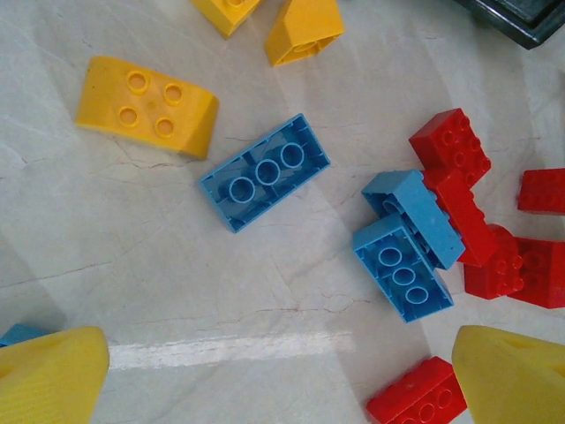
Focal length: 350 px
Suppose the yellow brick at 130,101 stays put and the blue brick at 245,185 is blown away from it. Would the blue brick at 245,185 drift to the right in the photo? yes
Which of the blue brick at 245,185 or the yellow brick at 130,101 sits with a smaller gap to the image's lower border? the blue brick
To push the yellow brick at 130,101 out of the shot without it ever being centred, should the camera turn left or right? right
